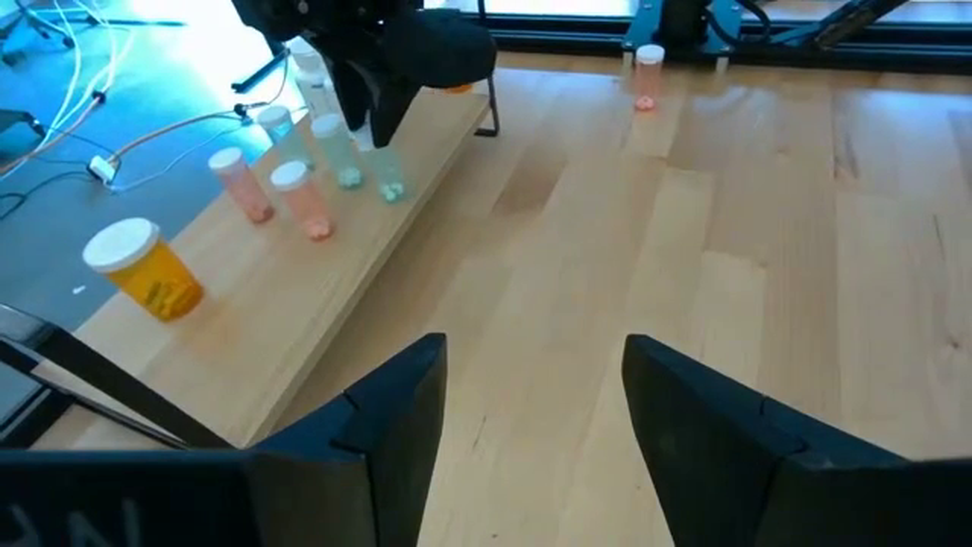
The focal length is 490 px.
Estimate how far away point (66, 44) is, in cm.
340.1
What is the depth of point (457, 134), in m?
0.471
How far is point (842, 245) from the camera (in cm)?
37.9
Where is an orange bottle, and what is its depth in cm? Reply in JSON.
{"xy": [145, 271], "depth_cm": 33.5}
